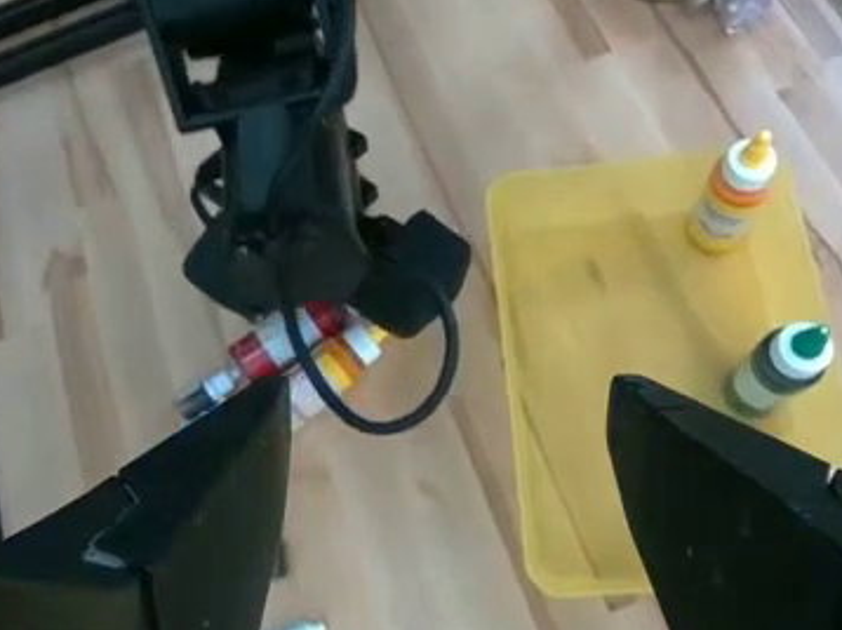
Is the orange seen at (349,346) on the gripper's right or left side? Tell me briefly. Relative to the gripper, the orange seen at (349,346) is on the left.
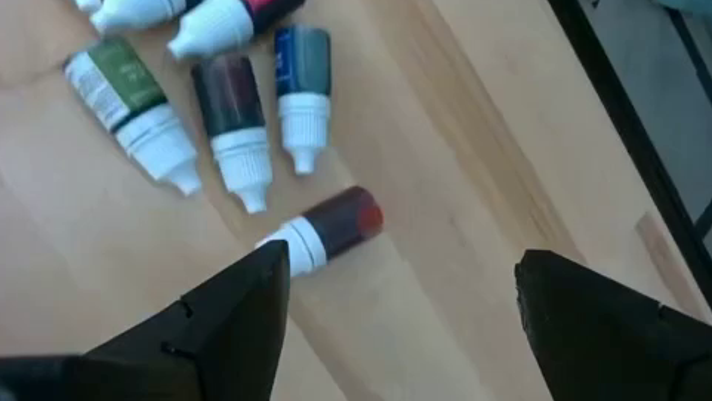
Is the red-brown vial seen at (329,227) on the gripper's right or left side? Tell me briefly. Relative to the gripper, the red-brown vial seen at (329,227) is on the left.
